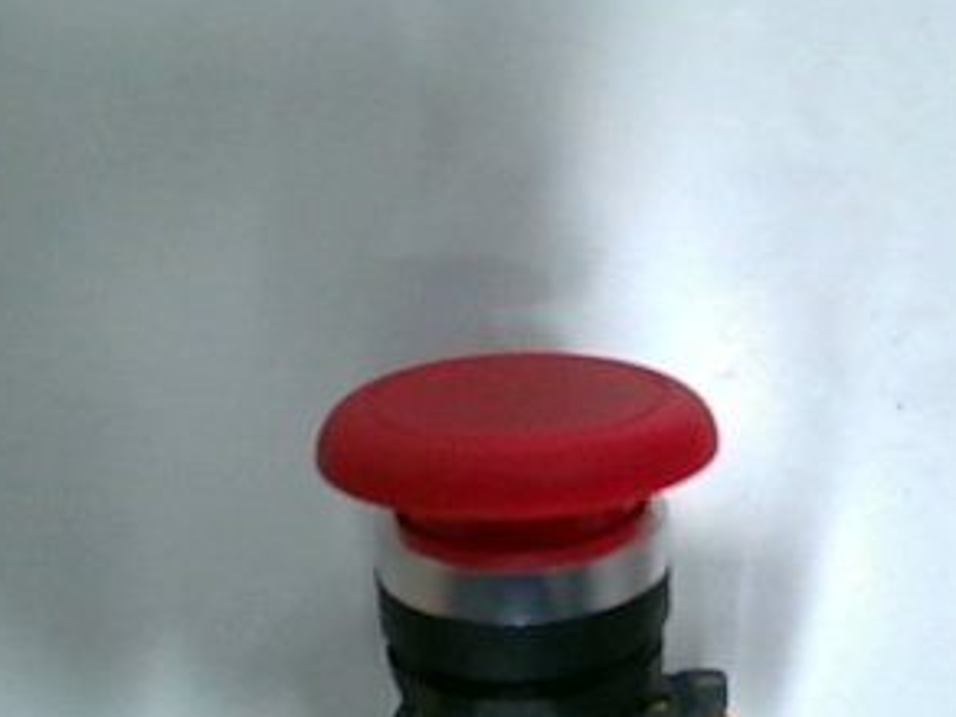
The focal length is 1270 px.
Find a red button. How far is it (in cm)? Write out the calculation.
Location: (515, 459)
Edges: (319, 459), (708, 459)
Span in the image = 708 - 319 = 389 px
Actual span ≈ 4.1 cm
Depth = focal length · actual span / span in the image = 1270 · 4.1 / 389 = 13.4 cm
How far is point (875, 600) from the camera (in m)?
0.279
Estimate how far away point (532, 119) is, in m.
0.252
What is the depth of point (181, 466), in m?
0.245
